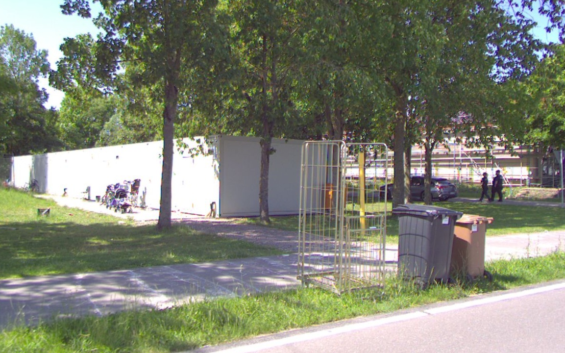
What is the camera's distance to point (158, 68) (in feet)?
36.2

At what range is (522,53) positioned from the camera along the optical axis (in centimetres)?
1657

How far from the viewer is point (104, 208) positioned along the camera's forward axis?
19.5 meters

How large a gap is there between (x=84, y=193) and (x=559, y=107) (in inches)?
1130

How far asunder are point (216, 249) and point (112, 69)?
6.17 meters

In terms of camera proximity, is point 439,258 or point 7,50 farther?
point 7,50

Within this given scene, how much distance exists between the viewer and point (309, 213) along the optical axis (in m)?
19.0

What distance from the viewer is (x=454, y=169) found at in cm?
4274

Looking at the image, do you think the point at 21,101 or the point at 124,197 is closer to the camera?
the point at 124,197

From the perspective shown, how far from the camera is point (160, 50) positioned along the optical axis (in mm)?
11035

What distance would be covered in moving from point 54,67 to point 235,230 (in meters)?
6.97

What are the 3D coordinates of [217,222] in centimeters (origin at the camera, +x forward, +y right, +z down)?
(1424, -187, 125)

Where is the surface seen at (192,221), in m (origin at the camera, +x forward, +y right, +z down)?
(14.40, -2.64, 1.26)

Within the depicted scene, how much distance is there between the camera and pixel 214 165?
18055mm

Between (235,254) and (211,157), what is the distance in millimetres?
10439

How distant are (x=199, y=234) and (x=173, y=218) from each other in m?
4.71

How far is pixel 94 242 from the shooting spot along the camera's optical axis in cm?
1071

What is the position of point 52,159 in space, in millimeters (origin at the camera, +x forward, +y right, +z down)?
(33961, -16373, -1120)

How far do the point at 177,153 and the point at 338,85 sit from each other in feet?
27.5

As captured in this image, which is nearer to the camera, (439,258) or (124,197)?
(439,258)

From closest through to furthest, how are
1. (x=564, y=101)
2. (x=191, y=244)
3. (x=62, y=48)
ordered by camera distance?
(x=191, y=244) → (x=62, y=48) → (x=564, y=101)

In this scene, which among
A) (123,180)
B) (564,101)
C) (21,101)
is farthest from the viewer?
(21,101)

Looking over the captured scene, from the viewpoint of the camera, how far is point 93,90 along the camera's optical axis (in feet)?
50.6
